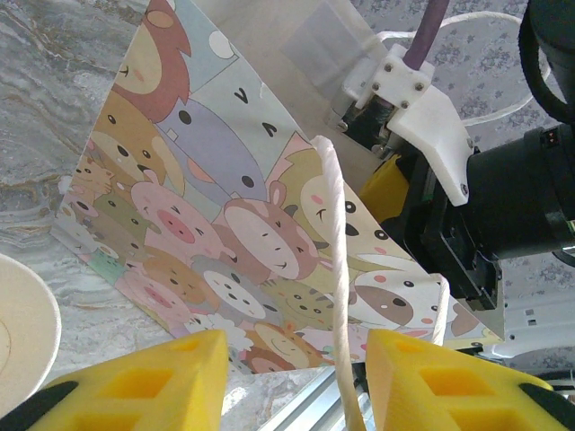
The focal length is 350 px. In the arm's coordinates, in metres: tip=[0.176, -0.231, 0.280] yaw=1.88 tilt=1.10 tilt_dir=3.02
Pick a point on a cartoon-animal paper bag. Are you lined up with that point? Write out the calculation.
Cartoon-animal paper bag: pixel (194, 206)
Going straight down, the gripper lands at: (82, 384)
Offset right in the picture ≈ -0.002 m
Offset up in the picture ≈ 0.078 m
Picture right, in the arm's axes = (cos(yaw), sin(yaw)) = (cos(1.88), sin(1.88)) = (-0.304, 0.953)
Picture up, in the arm's axes = (-sin(yaw), cos(yaw)) = (-0.953, -0.304)
Move = offset right · picture right + offset up · picture up = -0.002 · (-0.304, 0.953) + 0.078 · (-0.953, -0.304) = (-0.074, -0.026) m
Target = tip + move = (0.176, -0.231) + (-0.074, -0.026) = (0.102, -0.257) m
Length of the move = √((-0.074)² + (-0.026)²) = 0.078 m
Lined up (within 0.02 m)? 0.078 ≥ 0.02, so no
